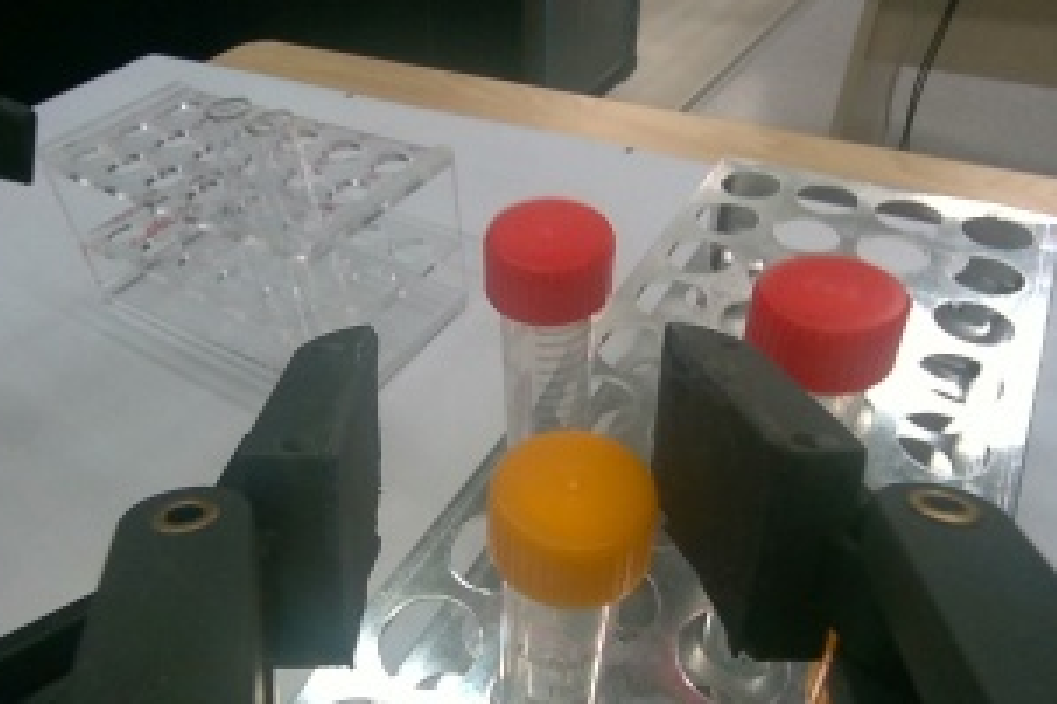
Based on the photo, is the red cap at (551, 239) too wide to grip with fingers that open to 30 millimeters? no
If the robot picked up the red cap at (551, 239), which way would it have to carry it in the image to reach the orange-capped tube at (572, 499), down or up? down
